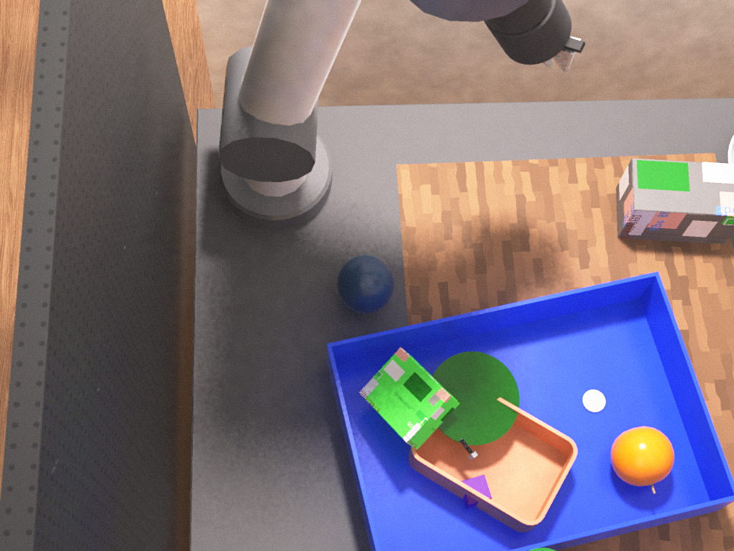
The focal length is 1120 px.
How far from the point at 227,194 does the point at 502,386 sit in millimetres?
392

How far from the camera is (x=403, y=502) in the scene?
121.6 centimetres

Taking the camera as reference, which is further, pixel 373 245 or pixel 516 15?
pixel 373 245

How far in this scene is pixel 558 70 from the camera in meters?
1.720

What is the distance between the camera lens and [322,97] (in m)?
1.763

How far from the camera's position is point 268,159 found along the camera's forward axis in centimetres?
119.1

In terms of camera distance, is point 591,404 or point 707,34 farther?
point 707,34

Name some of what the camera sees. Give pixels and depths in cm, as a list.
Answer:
- bolt (469,450): 118.9 cm
- coin (593,400): 126.3 cm

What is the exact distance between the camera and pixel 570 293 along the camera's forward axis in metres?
1.236

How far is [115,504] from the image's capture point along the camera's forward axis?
0.854 meters

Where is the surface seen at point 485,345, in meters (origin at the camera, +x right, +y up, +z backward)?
(0.137, -0.081, -1.286)

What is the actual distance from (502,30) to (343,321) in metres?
0.441

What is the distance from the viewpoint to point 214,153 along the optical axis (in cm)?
137.2

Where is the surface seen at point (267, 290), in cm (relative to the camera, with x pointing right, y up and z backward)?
(-11.7, -1.8, -130.7)

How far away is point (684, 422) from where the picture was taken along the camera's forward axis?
1.252m

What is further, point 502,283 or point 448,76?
point 448,76

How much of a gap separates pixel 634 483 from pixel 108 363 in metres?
0.619

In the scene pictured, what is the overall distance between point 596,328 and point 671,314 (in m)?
0.099
